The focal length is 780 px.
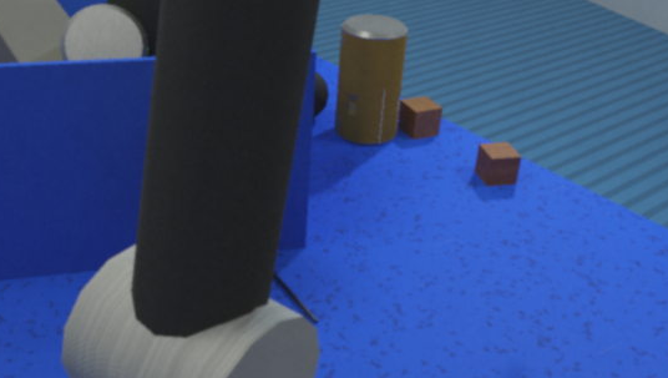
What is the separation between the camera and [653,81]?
2.712m

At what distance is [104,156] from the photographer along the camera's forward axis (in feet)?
1.822

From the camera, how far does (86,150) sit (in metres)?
0.549

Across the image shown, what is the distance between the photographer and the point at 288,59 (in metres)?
0.266

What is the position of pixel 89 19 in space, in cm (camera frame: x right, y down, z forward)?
(-18.9, -13.0, 59.4)

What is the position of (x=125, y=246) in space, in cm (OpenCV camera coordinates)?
(-16.0, 4.4, 59.8)

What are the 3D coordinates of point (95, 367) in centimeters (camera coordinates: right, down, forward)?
(-9.5, 7.1, 31.2)

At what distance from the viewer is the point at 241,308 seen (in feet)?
0.981

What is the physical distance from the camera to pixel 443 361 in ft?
1.775

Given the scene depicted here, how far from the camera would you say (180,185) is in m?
0.276

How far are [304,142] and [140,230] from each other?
30.5cm

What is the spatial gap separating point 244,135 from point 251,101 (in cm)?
1.2

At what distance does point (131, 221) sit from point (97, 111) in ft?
0.308

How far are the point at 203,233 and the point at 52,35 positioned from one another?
0.429 meters

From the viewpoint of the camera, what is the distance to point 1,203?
0.552 metres

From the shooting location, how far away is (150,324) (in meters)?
0.300
